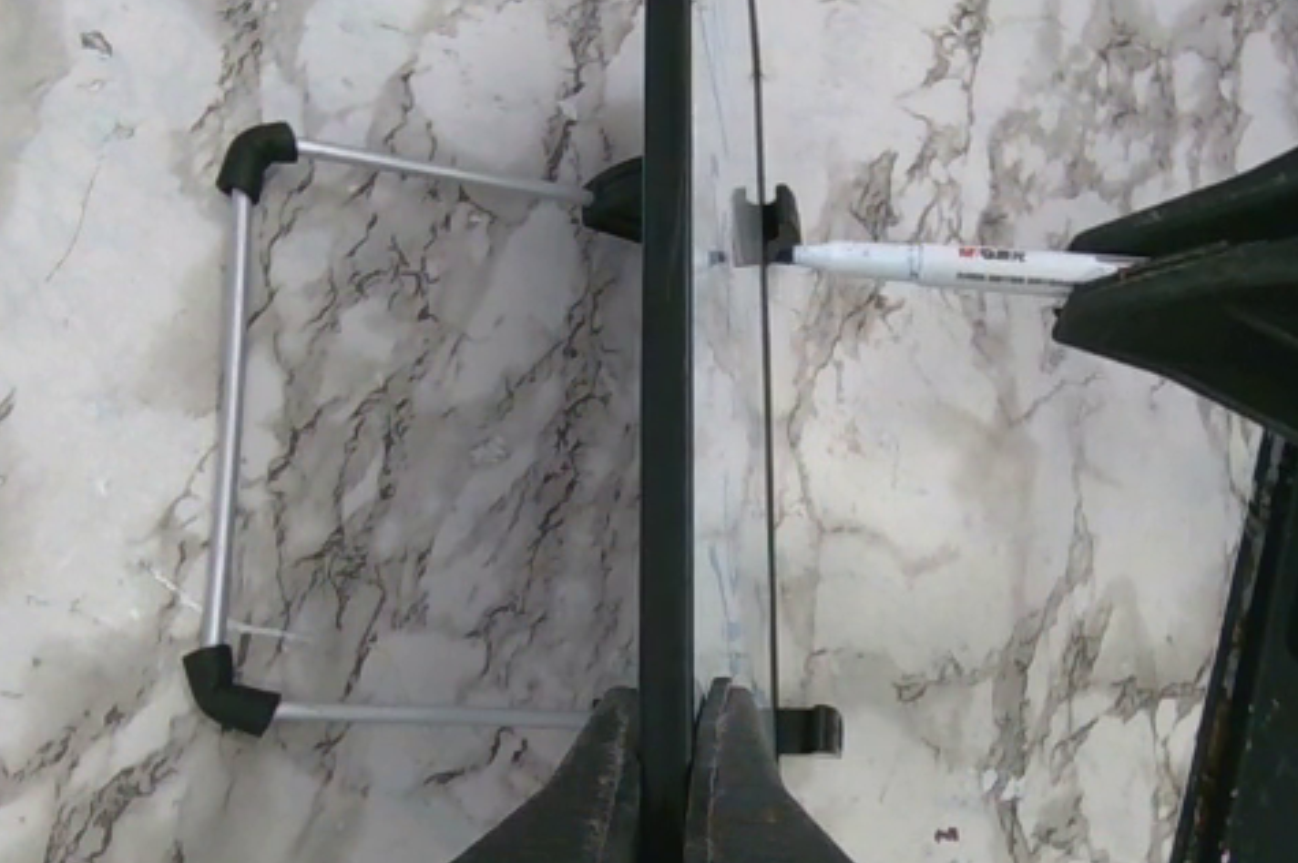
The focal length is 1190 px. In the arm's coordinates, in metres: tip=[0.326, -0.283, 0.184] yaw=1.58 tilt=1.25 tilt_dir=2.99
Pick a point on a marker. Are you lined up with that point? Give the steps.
Marker: pixel (938, 266)
Going straight down, the gripper lands at: (392, 847)
Offset right in the image ≈ 0.087 m
Offset up in the image ≈ 0.122 m
Image right, in the arm's axes = (cos(yaw), sin(yaw)) = (cos(1.58), sin(1.58)) = (-0.009, 1.000)
Image up, in the arm's axes = (-sin(yaw), cos(yaw)) = (-1.000, -0.009)
Move = offset right × image right + offset up × image up = 0.087 × (-0.009, 1.000) + 0.122 × (-1.000, -0.009) = (-0.123, 0.086) m
Goal = tip + move = (0.326, -0.283) + (-0.123, 0.086) = (0.203, -0.197) m
Distance to move = √((-0.123)² + 0.086²) = 0.150 m
Lined up (within 0.02 m)? 0.150 ≥ 0.02, so no
